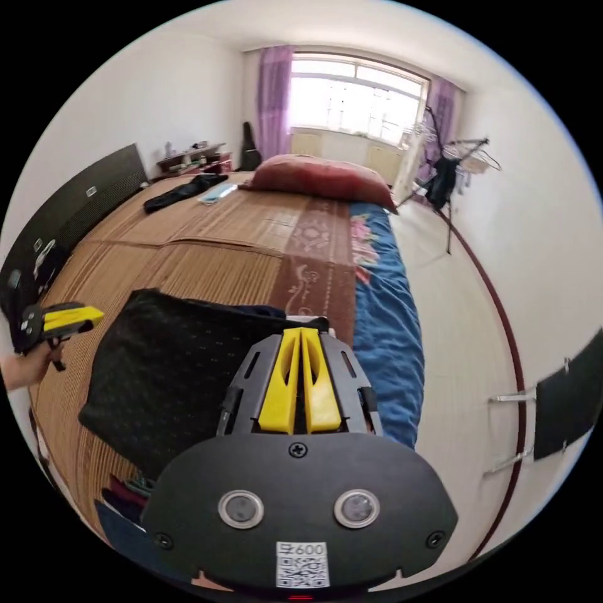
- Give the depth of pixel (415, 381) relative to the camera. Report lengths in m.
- Looks like 0.294 m.
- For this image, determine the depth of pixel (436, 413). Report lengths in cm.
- 76.0 cm.
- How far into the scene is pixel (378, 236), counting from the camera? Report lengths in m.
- Roughly 0.540 m.
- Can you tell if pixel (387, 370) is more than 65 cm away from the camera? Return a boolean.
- false
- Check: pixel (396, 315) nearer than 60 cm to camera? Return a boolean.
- true
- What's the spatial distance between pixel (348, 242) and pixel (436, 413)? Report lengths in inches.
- Around 44.0 in.
